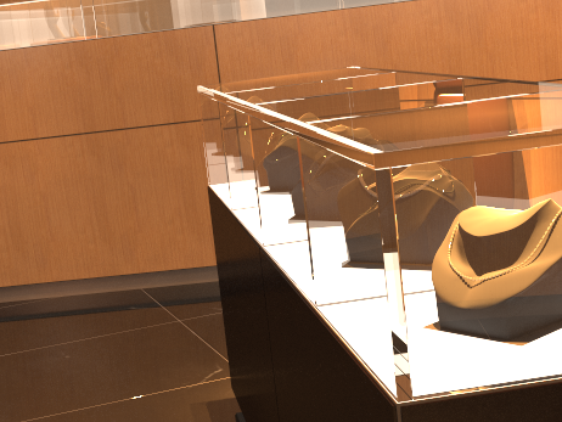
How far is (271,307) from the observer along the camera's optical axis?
2.75 metres

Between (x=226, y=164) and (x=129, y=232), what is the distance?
2.81m

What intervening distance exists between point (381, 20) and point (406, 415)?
14.7ft

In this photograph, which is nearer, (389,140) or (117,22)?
(389,140)

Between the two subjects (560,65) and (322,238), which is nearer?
(322,238)

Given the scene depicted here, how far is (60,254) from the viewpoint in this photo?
611 centimetres

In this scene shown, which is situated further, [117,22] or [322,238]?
[117,22]

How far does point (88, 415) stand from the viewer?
13.7ft

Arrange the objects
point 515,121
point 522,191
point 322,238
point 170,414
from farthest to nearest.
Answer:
point 170,414, point 322,238, point 515,121, point 522,191

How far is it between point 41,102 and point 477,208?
185 inches

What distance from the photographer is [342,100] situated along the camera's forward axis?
8.40 feet

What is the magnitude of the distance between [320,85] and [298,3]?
9.13 ft

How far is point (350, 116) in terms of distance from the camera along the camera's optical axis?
7.05ft

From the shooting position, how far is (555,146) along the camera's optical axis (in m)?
1.60

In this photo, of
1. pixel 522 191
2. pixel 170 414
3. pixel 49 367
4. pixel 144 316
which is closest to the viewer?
pixel 522 191

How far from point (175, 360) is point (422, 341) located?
3.27m

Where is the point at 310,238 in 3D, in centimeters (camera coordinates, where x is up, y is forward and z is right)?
(-5, 213, 6)

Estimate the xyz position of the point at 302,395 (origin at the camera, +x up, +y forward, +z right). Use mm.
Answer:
(-417, 2462, 47)

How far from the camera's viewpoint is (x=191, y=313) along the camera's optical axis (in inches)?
219

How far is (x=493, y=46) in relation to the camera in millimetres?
5892

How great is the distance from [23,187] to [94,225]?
1.49 feet

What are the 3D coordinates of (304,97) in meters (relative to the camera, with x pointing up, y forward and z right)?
(0.29, 2.78, 0.06)

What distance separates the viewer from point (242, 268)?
3268mm
